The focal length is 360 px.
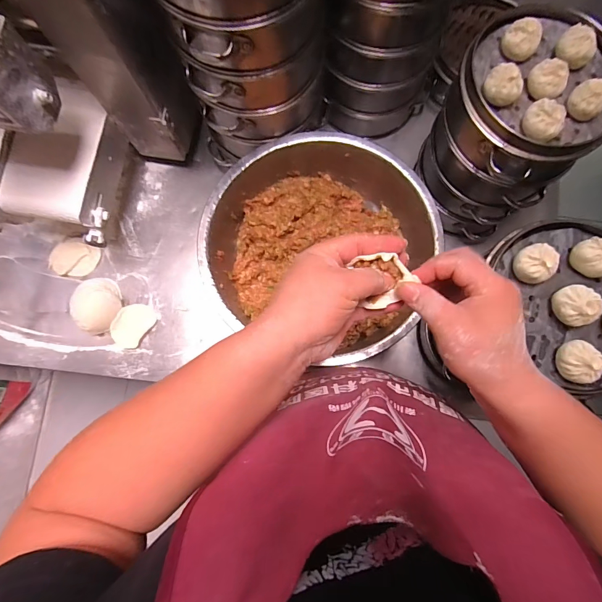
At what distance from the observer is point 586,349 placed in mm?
339

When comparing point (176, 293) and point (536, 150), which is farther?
point (176, 293)

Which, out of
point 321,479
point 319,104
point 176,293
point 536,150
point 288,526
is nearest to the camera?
point 288,526

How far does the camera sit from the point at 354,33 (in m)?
0.540

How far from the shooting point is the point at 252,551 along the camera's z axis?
180mm

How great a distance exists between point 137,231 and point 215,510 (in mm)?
578

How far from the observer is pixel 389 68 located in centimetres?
58.7

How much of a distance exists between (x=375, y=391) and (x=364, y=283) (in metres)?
0.101

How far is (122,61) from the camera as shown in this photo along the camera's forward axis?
1.606ft

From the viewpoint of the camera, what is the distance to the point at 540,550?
0.616 feet

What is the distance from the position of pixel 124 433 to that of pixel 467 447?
0.884ft

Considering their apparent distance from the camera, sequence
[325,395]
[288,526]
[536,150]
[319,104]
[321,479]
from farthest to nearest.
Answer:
[319,104] → [536,150] → [325,395] → [321,479] → [288,526]

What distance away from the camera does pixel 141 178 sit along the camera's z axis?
27.67 inches

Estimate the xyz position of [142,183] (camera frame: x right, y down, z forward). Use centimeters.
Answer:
(-28.2, -21.0, 70.1)

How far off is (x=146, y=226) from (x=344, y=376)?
1.589 ft

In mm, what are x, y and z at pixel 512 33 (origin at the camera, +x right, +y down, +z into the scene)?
(246, -308, 422)

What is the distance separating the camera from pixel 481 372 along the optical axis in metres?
0.258

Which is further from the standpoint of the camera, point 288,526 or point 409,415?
point 409,415

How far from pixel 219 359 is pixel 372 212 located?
46.4 cm

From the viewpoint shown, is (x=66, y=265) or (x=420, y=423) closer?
(x=420, y=423)

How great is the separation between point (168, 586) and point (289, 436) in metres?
0.134

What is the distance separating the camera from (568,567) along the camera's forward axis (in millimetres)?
179

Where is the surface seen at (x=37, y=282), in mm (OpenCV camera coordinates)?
(-449, -29, 669)
